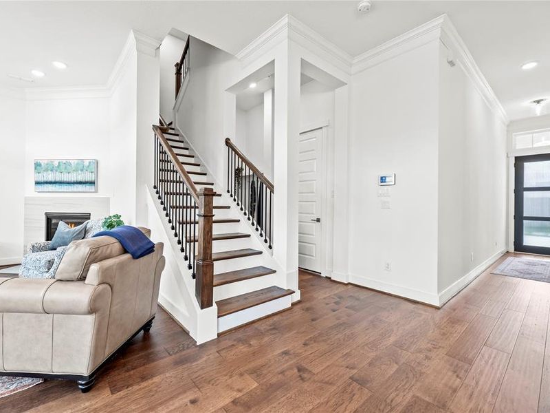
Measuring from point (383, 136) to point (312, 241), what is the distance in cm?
183

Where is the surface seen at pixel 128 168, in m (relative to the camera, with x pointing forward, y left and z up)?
(3.54, 2.01, 0.51)

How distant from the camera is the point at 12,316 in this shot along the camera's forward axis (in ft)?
4.77

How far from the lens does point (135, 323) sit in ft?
6.50

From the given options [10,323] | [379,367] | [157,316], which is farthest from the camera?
[157,316]

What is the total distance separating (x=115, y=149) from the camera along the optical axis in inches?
170

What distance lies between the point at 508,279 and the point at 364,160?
2.86m

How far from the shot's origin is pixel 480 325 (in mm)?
2614

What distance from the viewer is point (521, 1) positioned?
271cm

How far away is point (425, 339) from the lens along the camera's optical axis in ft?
7.62

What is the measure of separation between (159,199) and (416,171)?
303cm

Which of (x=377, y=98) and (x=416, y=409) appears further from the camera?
(x=377, y=98)

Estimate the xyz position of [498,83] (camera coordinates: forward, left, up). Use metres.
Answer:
(4.48, -3.57, 1.97)

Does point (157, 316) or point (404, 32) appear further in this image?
point (404, 32)

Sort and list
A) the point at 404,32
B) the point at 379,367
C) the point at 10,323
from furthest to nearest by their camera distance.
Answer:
the point at 404,32 > the point at 379,367 > the point at 10,323

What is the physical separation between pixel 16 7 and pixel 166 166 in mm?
2201

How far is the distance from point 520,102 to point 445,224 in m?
4.06

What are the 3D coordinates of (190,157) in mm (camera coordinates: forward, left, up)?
(4571, 1486, 855)

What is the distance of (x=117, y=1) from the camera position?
265cm

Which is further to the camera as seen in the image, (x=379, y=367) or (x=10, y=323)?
(x=379, y=367)

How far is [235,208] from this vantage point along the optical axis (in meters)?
3.76

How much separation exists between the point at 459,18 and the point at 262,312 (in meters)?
3.67

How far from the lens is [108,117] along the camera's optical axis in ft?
15.5
